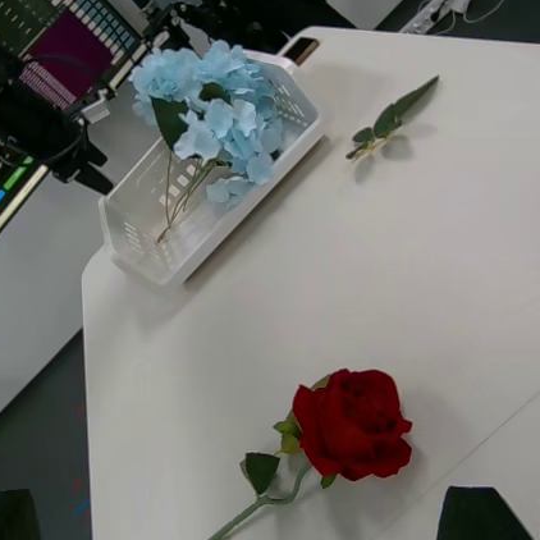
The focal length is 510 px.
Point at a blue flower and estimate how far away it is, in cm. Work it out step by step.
Location: (201, 141)
Edge pixels: (184, 134), (220, 145)
Apparent span = √((220 - 184)² + (145 - 134)²) = 38 px
True span ≈ 5.0 cm
Distance = focal length × true span / apparent span = 510 × 5.0 / 38 = 67.1 cm
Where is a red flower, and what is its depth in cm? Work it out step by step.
Location: (351, 425)
Edge pixels: (341, 370), (365, 476)
Apparent span = √((365 - 341)² + (476 - 370)²) = 109 px
True span ≈ 7.3 cm
Distance = focal length × true span / apparent span = 510 × 7.3 / 109 = 34.2 cm
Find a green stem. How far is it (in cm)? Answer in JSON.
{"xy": [216, 539], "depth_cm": 44.0}
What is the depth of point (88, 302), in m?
0.994
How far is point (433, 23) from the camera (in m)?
2.120
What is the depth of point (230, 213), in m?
0.696
